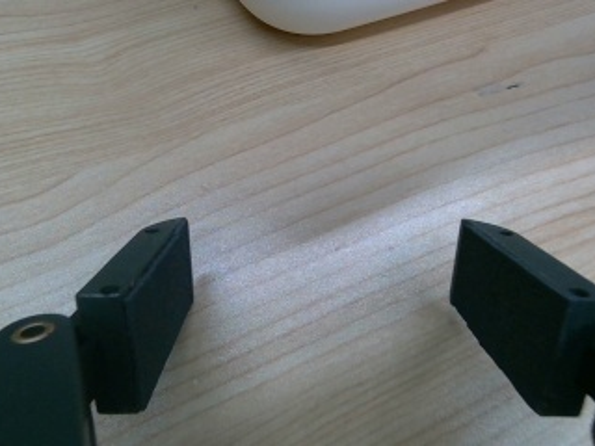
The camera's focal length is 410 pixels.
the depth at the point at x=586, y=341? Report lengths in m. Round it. about 0.07 metres
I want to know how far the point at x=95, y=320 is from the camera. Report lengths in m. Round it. about 0.06 metres
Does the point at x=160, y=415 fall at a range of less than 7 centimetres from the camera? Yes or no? no
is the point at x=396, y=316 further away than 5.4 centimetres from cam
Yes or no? yes
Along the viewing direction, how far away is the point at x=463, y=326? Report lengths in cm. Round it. about 11 centimetres
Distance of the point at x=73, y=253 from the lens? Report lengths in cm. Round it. about 11 centimetres
